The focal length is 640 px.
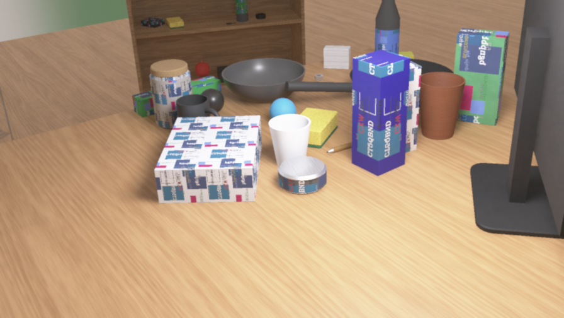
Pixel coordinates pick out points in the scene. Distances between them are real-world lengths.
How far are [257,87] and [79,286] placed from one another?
648 mm

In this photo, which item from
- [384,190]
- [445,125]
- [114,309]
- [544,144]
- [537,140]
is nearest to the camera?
[114,309]

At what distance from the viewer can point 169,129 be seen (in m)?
1.363

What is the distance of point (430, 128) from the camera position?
1259 mm

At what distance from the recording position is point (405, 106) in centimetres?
112.3

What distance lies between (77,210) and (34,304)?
0.797 ft

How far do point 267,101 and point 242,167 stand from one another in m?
0.423

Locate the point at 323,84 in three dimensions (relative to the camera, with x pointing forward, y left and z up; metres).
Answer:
(1.409, -0.092, 0.163)

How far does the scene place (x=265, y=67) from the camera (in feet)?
5.160

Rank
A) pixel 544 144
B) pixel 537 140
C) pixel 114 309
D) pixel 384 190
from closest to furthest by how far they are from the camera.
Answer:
pixel 114 309 < pixel 544 144 < pixel 537 140 < pixel 384 190

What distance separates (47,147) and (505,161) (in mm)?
898

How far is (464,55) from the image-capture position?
4.202 feet

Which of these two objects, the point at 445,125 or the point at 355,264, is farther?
the point at 445,125

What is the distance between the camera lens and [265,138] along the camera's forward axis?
130.6 cm

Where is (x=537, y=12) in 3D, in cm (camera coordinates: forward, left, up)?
(102.8, -40.9, 23.5)

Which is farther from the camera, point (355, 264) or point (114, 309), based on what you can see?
point (355, 264)

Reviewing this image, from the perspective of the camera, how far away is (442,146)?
4.075 feet

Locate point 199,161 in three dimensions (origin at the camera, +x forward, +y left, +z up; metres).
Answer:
(1.081, 0.139, -0.004)

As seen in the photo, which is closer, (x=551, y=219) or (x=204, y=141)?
(x=551, y=219)

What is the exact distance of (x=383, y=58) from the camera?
1088mm

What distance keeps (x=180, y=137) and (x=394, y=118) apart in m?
0.386

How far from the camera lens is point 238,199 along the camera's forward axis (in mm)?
1081

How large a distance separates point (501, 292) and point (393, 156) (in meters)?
0.365
